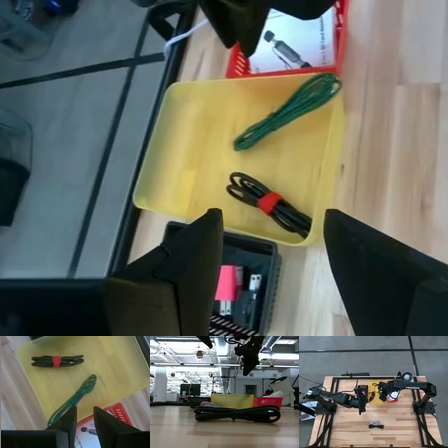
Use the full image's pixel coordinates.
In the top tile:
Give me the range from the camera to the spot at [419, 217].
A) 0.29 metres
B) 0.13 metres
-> A)
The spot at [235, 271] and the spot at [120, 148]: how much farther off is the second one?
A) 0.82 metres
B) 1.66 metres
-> B)
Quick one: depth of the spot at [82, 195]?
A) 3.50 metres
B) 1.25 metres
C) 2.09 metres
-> C)
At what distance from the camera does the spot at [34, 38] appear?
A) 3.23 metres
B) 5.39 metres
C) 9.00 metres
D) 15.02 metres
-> A)
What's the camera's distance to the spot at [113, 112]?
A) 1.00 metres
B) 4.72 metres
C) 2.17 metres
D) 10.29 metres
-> C)
